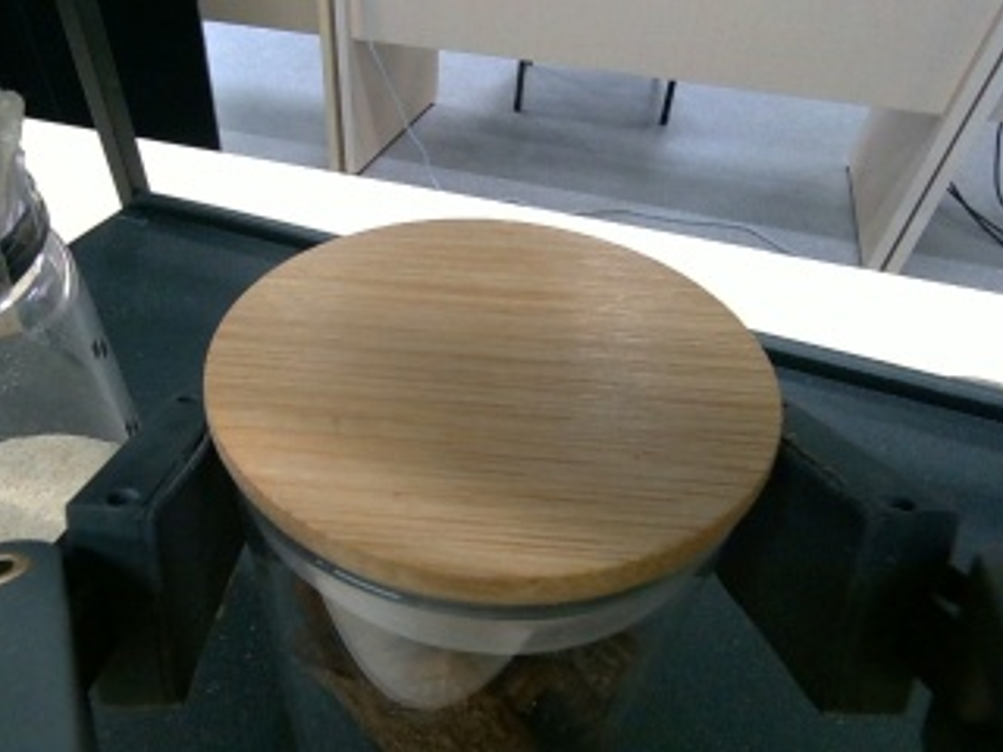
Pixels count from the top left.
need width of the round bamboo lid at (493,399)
5.7cm
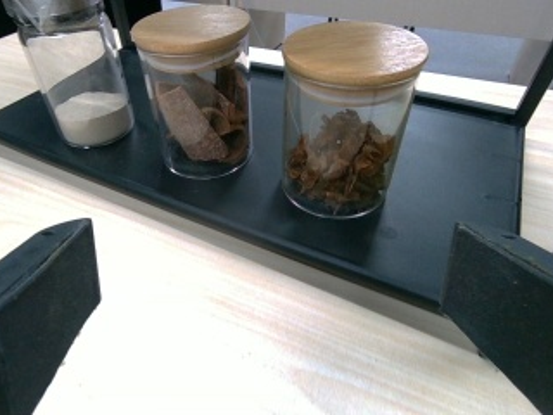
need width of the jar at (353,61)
5.8cm
